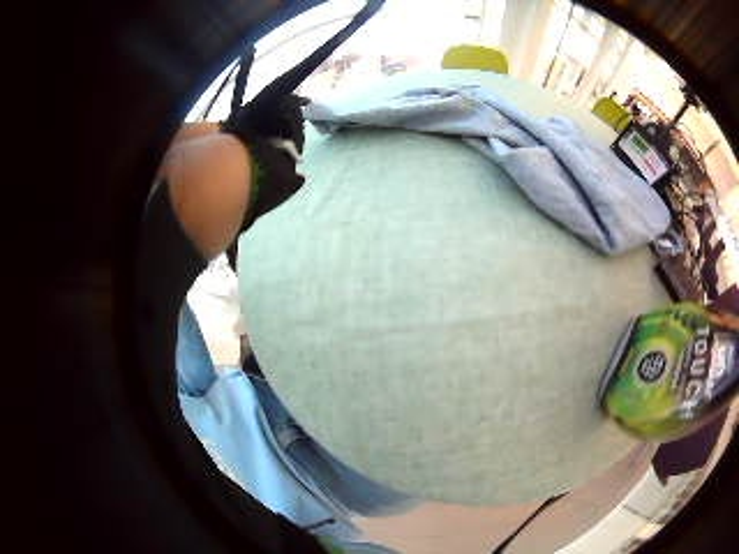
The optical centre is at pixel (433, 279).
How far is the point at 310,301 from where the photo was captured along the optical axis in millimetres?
102

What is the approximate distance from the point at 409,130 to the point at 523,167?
0.11m

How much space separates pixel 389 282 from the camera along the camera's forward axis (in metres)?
0.11

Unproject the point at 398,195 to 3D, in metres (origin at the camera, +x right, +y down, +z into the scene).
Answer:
(-0.025, -0.060, 0.125)

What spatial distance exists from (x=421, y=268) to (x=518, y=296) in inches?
2.48

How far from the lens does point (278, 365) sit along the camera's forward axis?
0.09 meters

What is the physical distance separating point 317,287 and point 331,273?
0.01m

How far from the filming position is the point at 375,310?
0.340ft

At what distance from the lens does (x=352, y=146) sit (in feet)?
0.46

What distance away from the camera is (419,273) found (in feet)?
0.36

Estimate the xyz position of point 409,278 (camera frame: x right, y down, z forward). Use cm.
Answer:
(-1.4, -0.1, 11.0)

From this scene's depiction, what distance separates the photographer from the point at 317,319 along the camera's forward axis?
0.327 feet

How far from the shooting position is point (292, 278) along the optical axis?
0.340 ft

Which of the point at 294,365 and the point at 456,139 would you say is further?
the point at 456,139

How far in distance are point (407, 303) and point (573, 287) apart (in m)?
0.12

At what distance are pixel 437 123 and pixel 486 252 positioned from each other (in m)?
0.13

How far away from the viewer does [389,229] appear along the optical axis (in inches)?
4.60

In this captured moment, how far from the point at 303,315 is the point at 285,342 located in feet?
0.08

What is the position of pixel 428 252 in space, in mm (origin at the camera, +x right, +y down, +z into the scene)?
(-3, -16, 115)

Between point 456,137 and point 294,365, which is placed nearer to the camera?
point 294,365
